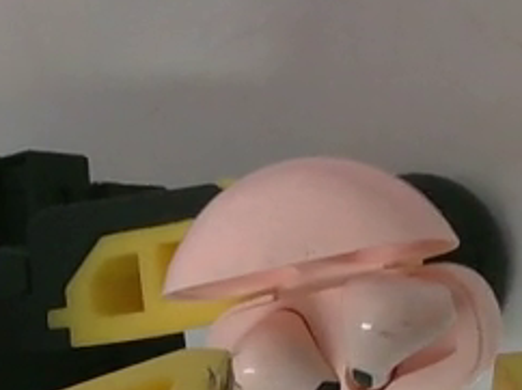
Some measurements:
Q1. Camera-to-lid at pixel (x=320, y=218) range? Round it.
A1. The camera is 5 inches from the lid at pixel (x=320, y=218).

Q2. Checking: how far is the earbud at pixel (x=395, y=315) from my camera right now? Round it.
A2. Depth: 5 inches.

